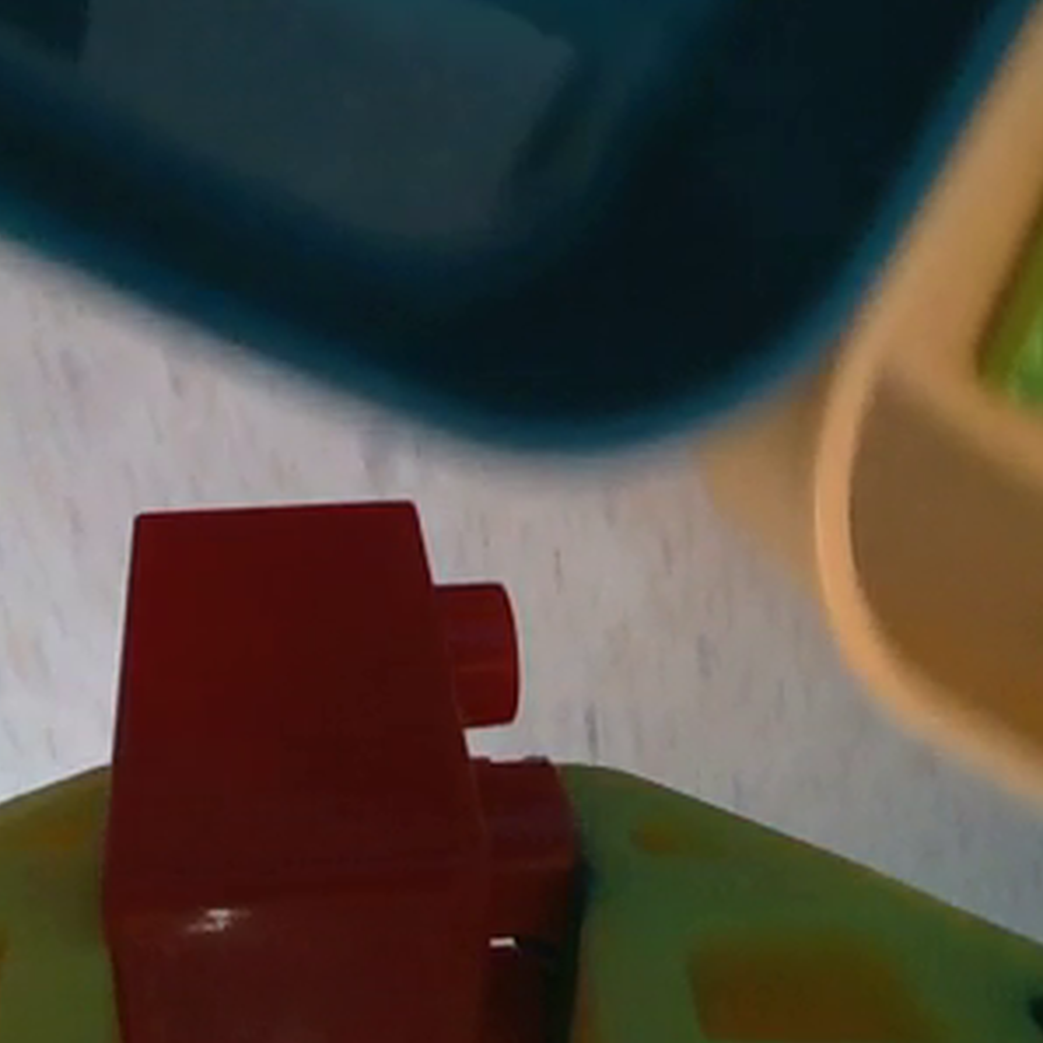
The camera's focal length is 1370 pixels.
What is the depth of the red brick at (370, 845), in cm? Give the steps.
True size ≈ 2.6 cm
Edges: (106, 845), (575, 845)
Size in the image = 575 − 106 = 469 px
Depth = focal length × true size / size in the image = 1370 × 2.6 / 469 = 7.6 cm
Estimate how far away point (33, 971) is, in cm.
6.5
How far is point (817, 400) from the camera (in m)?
0.188
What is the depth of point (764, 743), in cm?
27.7
